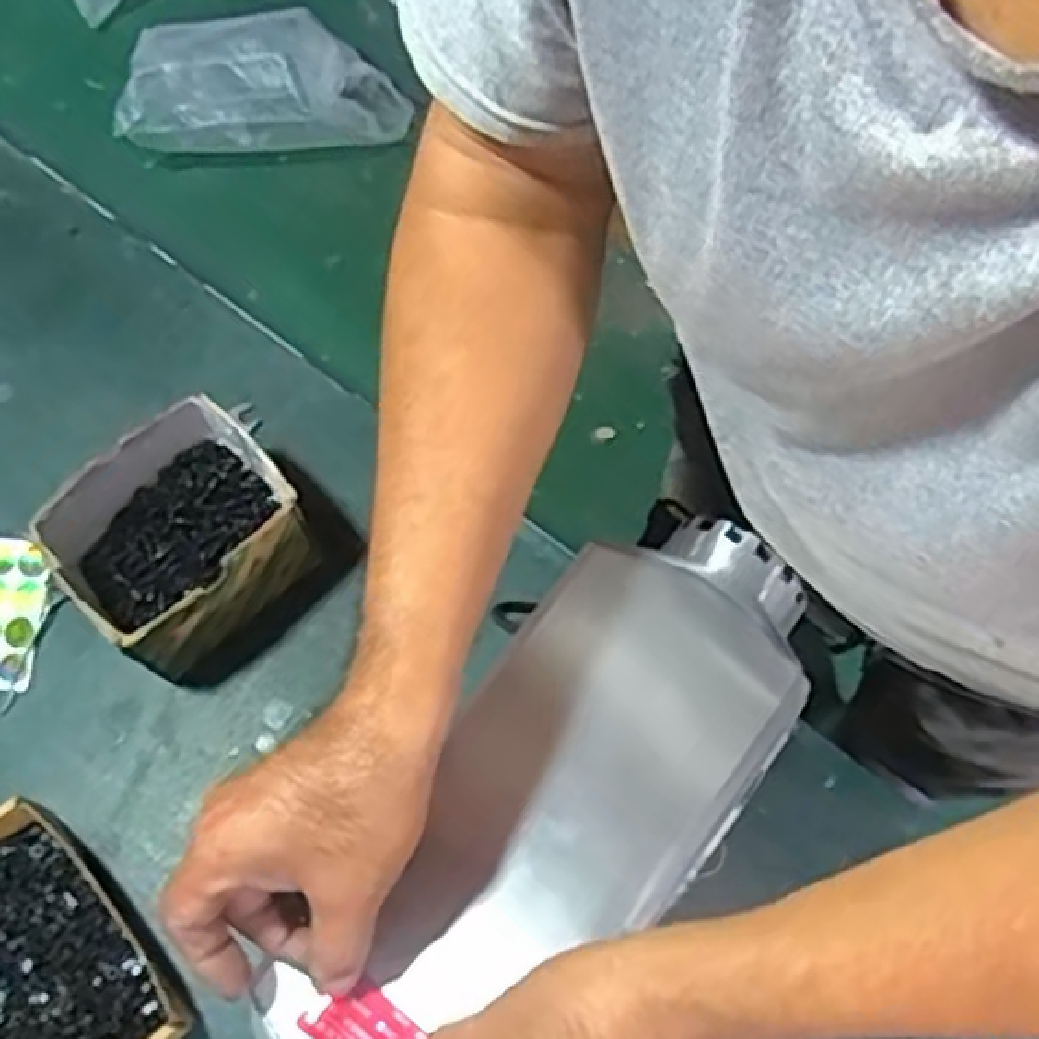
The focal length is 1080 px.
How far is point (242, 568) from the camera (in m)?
0.665
